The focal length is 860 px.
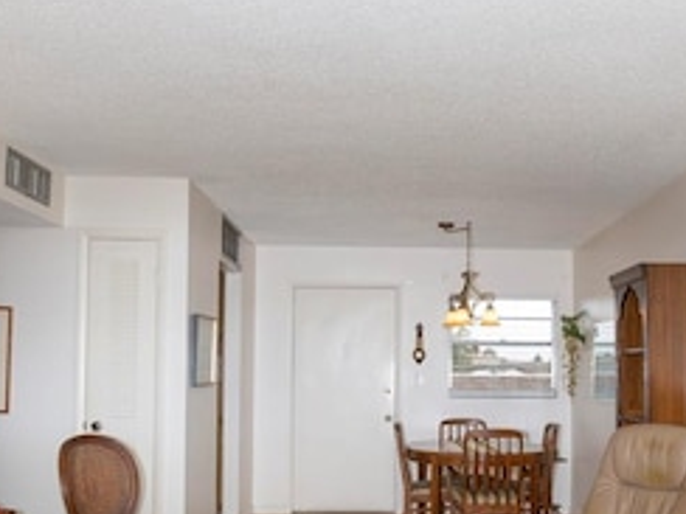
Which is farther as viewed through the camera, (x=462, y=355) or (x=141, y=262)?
(x=462, y=355)

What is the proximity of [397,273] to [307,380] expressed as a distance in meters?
1.22

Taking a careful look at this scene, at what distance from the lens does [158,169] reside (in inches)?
200

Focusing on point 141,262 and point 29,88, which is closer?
point 29,88

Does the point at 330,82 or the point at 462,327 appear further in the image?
the point at 462,327

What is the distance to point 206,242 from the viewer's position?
580cm

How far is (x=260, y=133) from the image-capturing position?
13.9ft

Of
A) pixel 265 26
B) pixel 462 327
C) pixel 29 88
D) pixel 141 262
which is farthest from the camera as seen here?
pixel 462 327

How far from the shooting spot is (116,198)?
17.5ft

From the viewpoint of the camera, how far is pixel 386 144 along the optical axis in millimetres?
4356

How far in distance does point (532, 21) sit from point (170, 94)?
1.59m

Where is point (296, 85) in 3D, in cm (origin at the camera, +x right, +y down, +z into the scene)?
(-16, -66, 354)

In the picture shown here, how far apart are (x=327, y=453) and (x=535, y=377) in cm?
196

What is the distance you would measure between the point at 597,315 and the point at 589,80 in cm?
348

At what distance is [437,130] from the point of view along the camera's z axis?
408 cm

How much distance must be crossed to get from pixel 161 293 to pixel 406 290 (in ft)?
9.36

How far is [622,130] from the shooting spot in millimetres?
3995

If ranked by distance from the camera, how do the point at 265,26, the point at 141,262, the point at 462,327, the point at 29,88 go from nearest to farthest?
the point at 265,26 < the point at 29,88 < the point at 141,262 < the point at 462,327

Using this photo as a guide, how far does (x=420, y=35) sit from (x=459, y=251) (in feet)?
15.5

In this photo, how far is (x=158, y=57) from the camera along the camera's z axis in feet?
10.9

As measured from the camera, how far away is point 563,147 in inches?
169

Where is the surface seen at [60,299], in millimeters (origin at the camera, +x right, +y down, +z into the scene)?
(-1626, 271, 5263)

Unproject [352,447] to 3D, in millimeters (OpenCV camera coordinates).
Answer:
(106, 1692, 7465)
